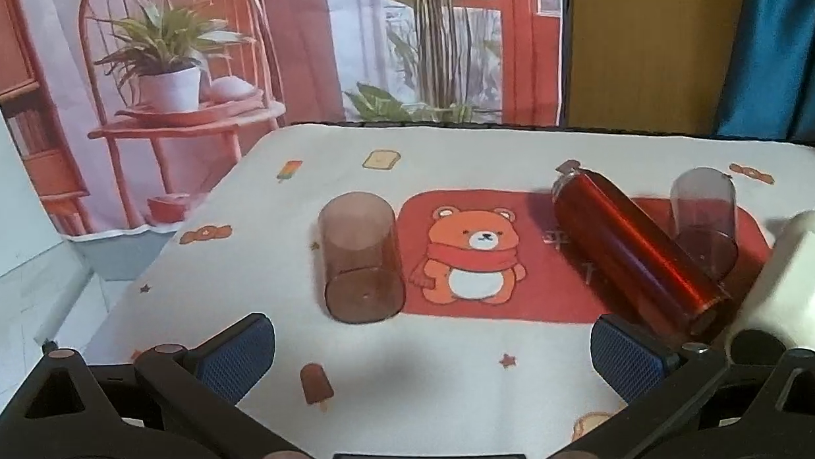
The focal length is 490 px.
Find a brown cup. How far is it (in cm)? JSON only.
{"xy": [357, 223], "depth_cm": 38.7}
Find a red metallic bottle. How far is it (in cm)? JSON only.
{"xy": [675, 297], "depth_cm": 31.4}
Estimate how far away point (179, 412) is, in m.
0.07
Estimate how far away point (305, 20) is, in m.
0.77
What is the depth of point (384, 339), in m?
0.37
